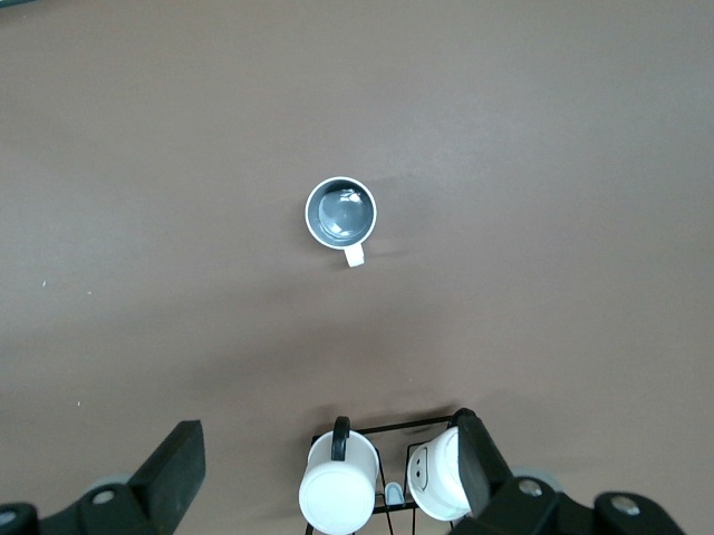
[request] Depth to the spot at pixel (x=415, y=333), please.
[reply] 24.1 inches
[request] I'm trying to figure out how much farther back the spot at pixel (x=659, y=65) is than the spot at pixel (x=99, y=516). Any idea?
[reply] 17.9 inches
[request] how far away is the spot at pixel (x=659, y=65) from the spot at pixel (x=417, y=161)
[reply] 13.1 inches
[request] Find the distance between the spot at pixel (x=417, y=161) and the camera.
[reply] 22.8 inches
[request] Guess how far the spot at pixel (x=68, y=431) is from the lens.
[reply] 25.6 inches
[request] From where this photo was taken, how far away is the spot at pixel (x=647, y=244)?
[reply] 22.9 inches
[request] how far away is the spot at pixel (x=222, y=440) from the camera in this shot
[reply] 25.4 inches
